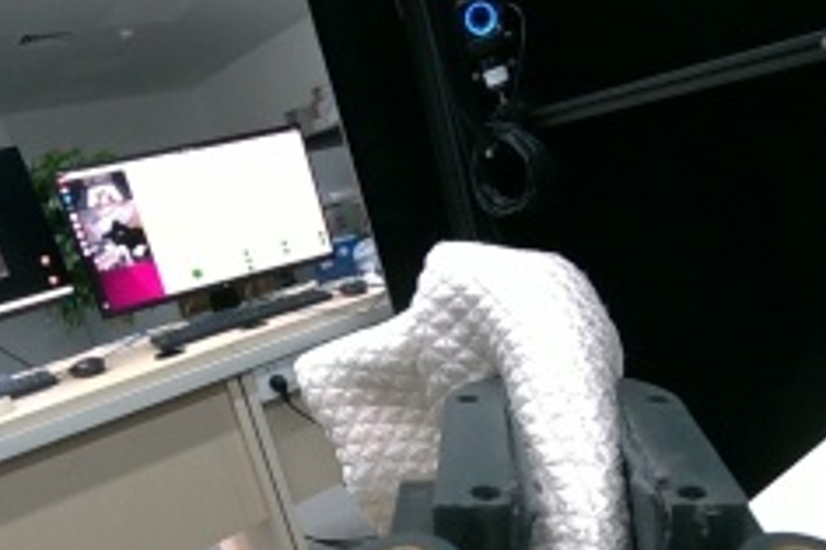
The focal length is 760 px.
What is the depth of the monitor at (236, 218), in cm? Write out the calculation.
Real size: about 58.0 cm
Endpoints: (83, 248), (320, 202)
Size in the image = sqrt((320 - 83)^2 + (248 - 202)^2) = 241 px
Distance = focal length * real size / size in the image = 760 * 58.0 / 241 = 182.9 cm
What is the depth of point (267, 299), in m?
1.98
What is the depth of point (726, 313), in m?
1.26
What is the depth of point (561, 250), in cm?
145.7
